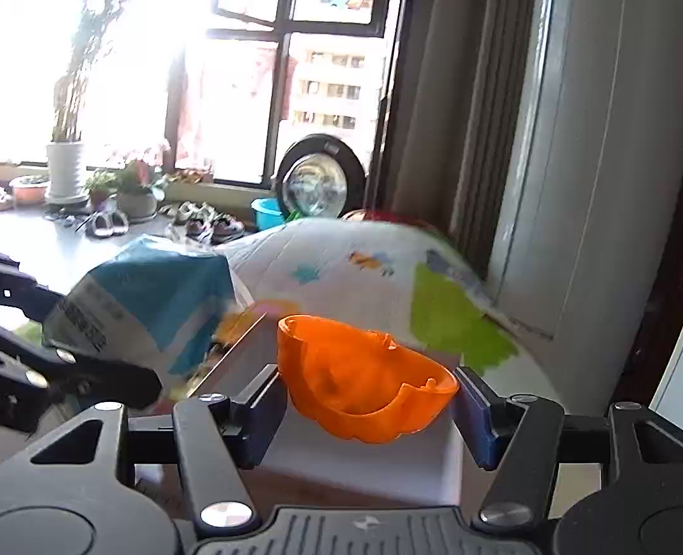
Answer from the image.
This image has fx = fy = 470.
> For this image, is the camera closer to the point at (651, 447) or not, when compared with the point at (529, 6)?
yep
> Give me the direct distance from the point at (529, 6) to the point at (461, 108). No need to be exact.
28 cm
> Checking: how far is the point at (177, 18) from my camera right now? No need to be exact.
252 cm
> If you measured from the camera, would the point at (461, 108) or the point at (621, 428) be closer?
the point at (621, 428)
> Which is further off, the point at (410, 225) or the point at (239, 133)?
the point at (239, 133)
